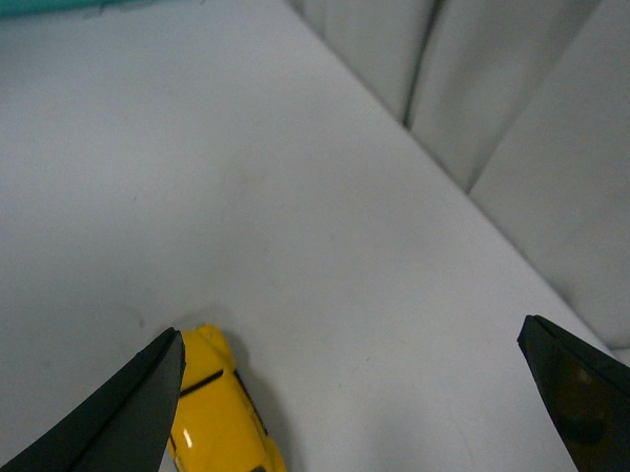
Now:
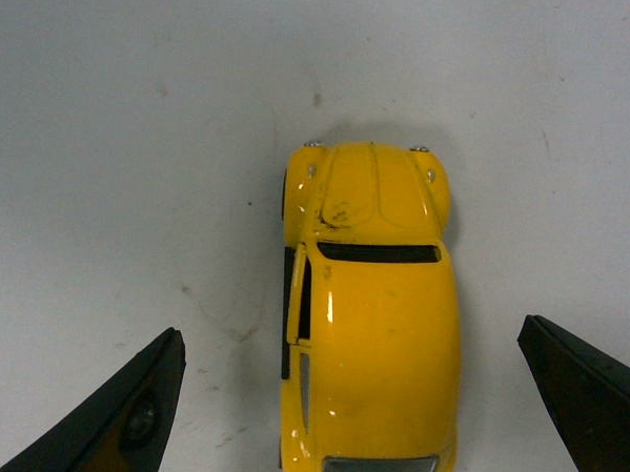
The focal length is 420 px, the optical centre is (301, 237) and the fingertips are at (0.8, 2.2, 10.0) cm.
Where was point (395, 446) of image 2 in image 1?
[239, 471]
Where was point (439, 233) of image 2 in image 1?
[225, 361]
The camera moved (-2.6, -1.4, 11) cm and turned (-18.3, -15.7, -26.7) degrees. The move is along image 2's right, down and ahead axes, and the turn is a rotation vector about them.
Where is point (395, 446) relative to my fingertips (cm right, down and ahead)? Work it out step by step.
Match in image 1: (239, 471)
Lens distortion: small
Corrected for the turn = (239, 471) rotated by (18.3, 15.7, 26.7) degrees = (294, 297)
Parallax in y = 297 − 446 = -149 px
Pixels from centre = 297 − 237 = 60 px
Depth = (focal length × move down − pixels from centre × move ahead) / parallax = (420 × (-1.4) − 60 × 11) / (-149) = (-588 − 660) / (-149) = -1248 / (-149) = 8.4 cm
Right of the camera = (x − centre x) × depth / focal length = (395 − 301) × 8.4 / 420 = 1.9 cm
Down from the camera = (y − centre y) × depth / focal length = (446 − 237) × 8.4 / 420 = 4.2 cm
Offset = (right, down, depth) − fingertips = (1.9, 4.2, 8.4) − (0.8, 2.2, 10.0) = (1.1, 2.0, -1.6) cm
If I closed now, would that point be between the fingertips? yes
